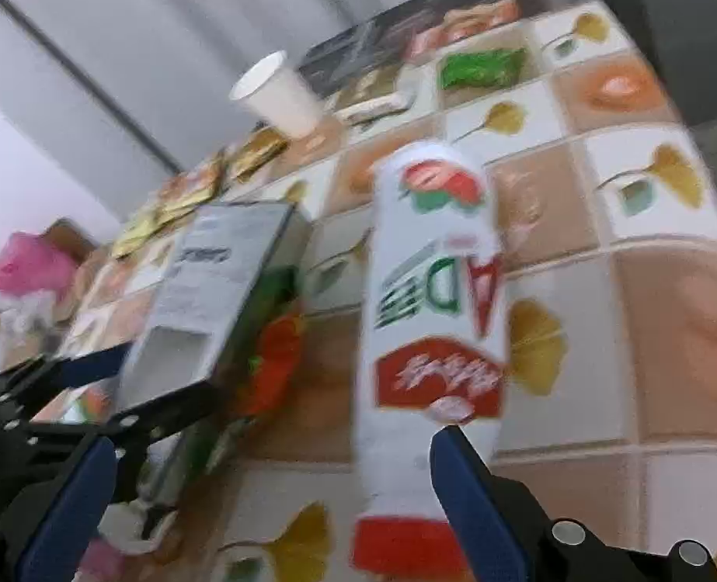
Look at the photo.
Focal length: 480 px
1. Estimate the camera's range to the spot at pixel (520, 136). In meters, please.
About 0.313 m from the camera.
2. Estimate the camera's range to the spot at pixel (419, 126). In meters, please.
About 0.390 m from the camera.
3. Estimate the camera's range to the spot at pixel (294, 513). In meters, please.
About 0.224 m from the camera.
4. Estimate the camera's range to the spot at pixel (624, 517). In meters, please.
About 0.147 m from the camera.
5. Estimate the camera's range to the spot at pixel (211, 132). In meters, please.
About 1.305 m from the camera.
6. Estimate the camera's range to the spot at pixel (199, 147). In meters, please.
About 1.353 m from the camera.
